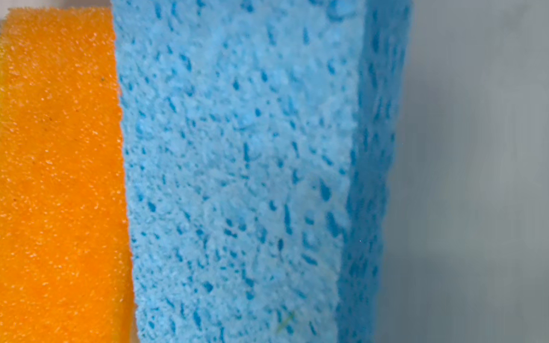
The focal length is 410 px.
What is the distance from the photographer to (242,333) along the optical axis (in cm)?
9.3

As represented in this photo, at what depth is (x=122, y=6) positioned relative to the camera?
0.106m

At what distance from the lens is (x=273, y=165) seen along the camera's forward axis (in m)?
0.081

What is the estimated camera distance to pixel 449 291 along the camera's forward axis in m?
0.114

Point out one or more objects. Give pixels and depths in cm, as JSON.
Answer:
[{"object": "blue sponge", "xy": [253, 166], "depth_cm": 8.5}, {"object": "orange sponge", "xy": [52, 197], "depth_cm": 14.6}]

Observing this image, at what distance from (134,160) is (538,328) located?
0.393 ft

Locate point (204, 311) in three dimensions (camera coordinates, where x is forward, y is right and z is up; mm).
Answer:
(102, -17, -33)

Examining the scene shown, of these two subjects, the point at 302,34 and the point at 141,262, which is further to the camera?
the point at 141,262

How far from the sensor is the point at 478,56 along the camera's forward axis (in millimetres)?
119

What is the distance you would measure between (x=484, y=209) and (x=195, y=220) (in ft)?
0.268

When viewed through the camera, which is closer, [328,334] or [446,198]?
[328,334]

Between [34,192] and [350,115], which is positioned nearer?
[350,115]

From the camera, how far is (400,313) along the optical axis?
118 millimetres

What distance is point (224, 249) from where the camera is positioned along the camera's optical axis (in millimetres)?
94

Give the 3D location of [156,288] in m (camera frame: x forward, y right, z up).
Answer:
(0.116, -0.033, -0.031)

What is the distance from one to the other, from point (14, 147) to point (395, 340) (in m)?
0.144

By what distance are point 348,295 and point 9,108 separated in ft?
0.466

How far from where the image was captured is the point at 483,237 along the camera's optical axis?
0.112 m
